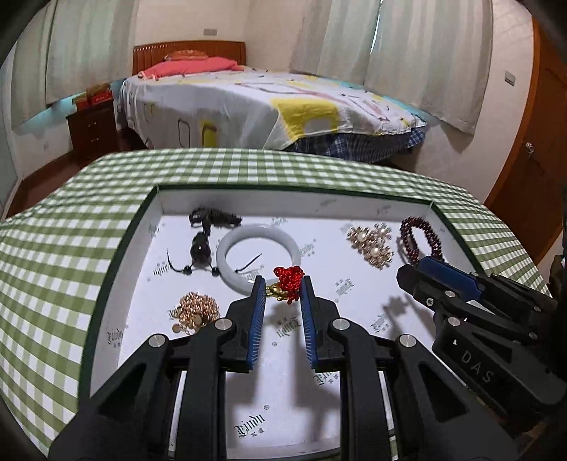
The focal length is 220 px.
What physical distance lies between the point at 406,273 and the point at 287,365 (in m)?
0.101

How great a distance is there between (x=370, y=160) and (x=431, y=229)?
0.767m

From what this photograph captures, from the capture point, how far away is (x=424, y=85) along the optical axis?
3.329 ft

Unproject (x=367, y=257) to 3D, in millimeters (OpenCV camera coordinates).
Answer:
(79, 27, 194)

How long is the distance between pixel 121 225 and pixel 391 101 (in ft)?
5.568

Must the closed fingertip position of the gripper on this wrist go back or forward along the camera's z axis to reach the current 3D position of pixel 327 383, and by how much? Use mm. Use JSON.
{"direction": "back", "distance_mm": 19}

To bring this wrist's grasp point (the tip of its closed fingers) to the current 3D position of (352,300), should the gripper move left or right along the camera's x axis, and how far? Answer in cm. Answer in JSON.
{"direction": "right", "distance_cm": 5.5}

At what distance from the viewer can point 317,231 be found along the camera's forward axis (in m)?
0.216

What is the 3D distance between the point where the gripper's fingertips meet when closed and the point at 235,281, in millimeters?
43

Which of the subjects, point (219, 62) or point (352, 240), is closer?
point (352, 240)

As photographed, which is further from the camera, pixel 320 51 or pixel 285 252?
pixel 320 51

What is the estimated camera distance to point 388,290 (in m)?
0.172

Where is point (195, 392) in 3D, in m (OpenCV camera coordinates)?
(-0.023, 0.043, 0.042)

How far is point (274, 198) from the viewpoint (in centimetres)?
21.2

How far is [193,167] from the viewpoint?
12.55 inches

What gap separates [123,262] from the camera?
12.7 centimetres

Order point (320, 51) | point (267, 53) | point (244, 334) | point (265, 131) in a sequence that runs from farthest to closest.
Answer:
point (267, 53) → point (320, 51) → point (265, 131) → point (244, 334)

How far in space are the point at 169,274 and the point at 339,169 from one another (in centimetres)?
32.6

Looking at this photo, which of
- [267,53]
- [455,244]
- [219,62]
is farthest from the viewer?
[267,53]

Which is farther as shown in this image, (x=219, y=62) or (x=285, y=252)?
(x=219, y=62)

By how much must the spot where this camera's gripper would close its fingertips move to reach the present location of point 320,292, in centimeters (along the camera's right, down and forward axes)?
(2.9, 1.5, 3.3)

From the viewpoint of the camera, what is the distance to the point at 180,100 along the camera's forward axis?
0.588 meters

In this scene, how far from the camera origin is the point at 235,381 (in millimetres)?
107

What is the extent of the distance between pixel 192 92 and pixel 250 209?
22.51 inches

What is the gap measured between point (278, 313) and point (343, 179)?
264 mm

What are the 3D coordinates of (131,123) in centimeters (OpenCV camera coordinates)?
(-114.4, -79.4, 120.2)

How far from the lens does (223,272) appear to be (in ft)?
0.518
